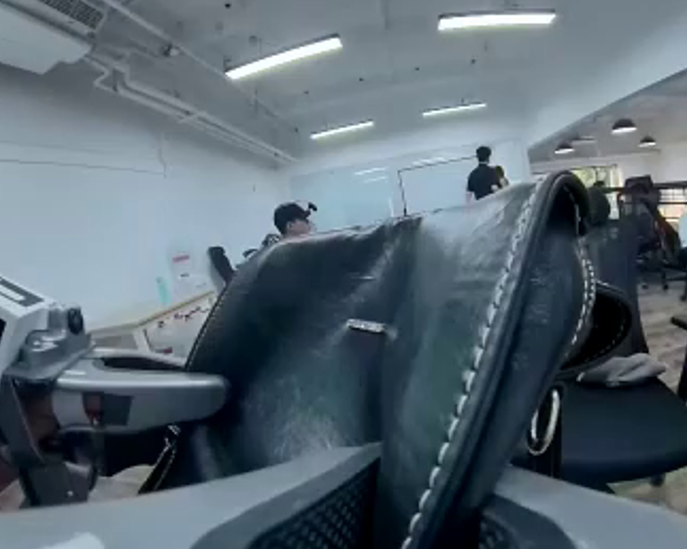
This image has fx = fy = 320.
<question>What's the range from the camera to point column 602, row 243?
[A] 0.94 metres [B] 1.96 metres</question>
<answer>A</answer>
<question>Guess how far point column 392, row 52 is from the lens.
[A] 1.84 metres [B] 2.85 metres [C] 4.40 metres</question>
<answer>C</answer>
<question>How far does the camera sit from point column 203, row 81?
[A] 3.92 metres [B] 0.82 metres [C] 0.37 metres [D] 1.79 metres</question>
<answer>A</answer>
